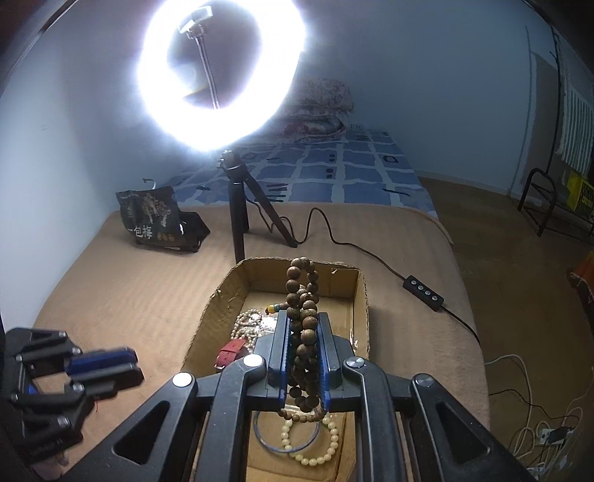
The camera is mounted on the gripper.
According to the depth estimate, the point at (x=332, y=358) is 83 mm from the camera.
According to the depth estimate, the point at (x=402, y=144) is 1299 mm from the camera.
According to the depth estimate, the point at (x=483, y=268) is 756 mm from the camera.
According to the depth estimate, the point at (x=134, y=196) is 386 mm from the camera.
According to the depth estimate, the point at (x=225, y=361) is 199 mm from the camera.
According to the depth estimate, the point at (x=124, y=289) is 362 mm from the camera.
